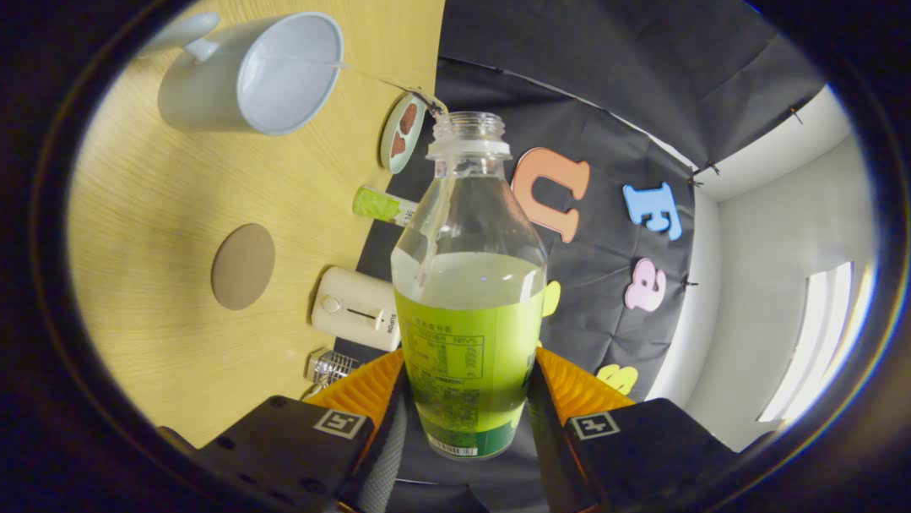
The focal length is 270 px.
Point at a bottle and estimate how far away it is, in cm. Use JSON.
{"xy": [468, 257], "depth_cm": 9.2}
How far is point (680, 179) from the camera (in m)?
1.053
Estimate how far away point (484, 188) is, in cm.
10.2
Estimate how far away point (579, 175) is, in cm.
91.1
